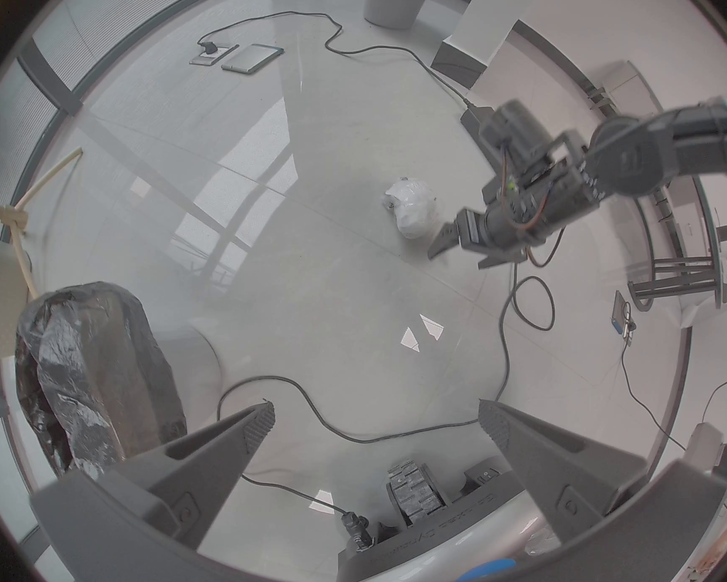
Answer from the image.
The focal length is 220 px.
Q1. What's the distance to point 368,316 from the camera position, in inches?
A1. ~14 inches.

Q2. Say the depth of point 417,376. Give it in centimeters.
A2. ~37 centimeters.

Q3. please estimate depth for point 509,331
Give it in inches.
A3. ~16 inches.

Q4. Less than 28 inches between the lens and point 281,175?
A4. Yes.

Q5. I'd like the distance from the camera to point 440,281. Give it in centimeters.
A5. ~39 centimeters.

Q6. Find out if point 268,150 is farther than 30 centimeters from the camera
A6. Yes.

